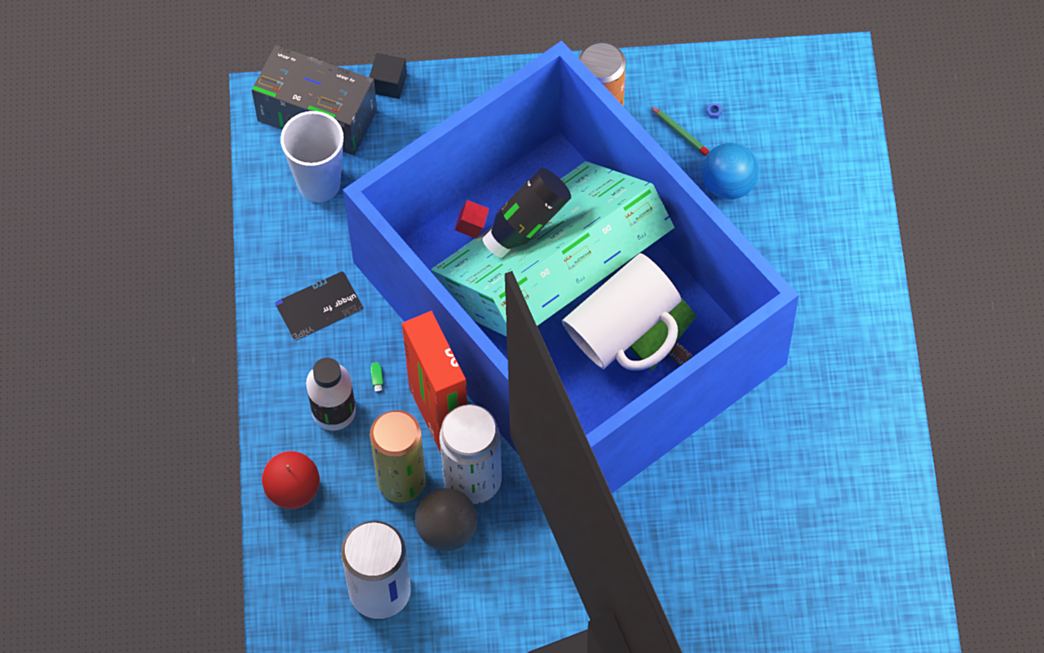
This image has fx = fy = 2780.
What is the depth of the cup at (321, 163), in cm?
328.5
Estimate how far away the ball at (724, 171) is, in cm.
307.8
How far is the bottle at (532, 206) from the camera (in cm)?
303.3
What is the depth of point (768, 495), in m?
3.002
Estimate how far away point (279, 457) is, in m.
2.972
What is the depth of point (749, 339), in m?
2.921
